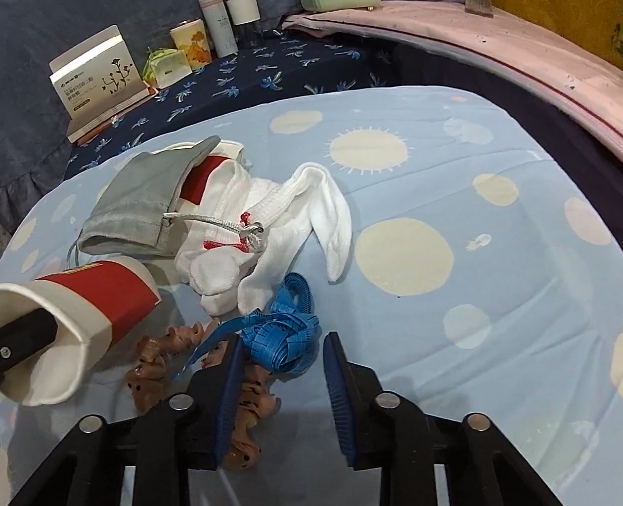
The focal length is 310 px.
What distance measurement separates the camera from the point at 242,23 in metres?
0.640

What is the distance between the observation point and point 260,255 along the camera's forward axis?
145mm

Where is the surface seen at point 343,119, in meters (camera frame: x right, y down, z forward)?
(0.031, -0.122, 0.263)

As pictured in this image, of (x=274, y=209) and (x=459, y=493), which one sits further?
(x=274, y=209)

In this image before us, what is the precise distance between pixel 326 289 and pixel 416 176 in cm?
10.6

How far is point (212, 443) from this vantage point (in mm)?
61

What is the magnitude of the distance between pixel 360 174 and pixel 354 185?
1.2 cm

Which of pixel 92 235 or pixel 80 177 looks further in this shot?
pixel 80 177

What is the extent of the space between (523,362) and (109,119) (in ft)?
2.434

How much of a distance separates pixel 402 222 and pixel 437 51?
384 millimetres

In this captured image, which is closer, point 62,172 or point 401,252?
point 401,252

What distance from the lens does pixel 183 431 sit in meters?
0.063

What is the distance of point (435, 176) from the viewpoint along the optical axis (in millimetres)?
197

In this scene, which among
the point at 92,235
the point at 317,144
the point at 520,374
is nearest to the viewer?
the point at 520,374

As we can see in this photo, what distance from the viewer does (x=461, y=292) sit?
14.0 cm

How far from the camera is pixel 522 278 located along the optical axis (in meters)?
0.138

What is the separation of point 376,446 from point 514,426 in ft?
0.273

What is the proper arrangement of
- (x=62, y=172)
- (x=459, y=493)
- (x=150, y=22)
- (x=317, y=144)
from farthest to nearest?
(x=62, y=172)
(x=150, y=22)
(x=317, y=144)
(x=459, y=493)

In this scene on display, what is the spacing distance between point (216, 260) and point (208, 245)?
0.019 meters

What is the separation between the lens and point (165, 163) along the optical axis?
0.564 feet

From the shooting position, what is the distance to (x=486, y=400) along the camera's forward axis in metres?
0.105

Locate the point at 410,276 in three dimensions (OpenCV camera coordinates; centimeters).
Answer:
(5.1, 1.2, 15.1)

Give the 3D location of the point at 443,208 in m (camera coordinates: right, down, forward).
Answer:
(0.082, -0.028, 0.177)
